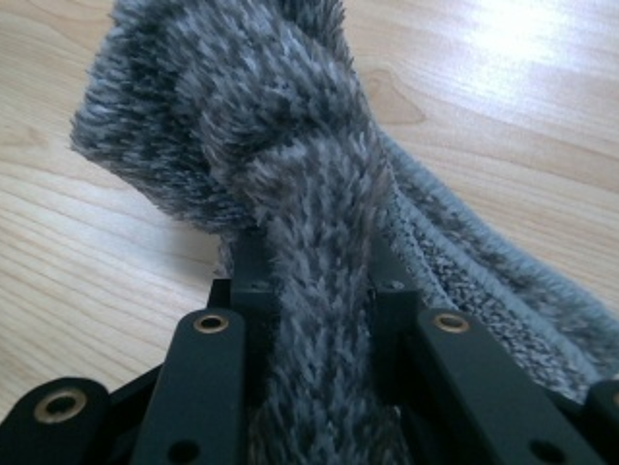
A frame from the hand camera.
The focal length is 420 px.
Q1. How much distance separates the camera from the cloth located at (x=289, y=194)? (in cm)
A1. 7.9

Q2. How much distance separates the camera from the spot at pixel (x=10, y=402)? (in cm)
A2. 11.1

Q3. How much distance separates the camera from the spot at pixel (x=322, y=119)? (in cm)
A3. 7.9

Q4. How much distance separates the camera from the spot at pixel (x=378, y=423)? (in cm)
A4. 7.5

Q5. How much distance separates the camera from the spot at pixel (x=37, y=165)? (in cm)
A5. 14.4

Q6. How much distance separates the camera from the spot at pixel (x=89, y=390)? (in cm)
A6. 5.5

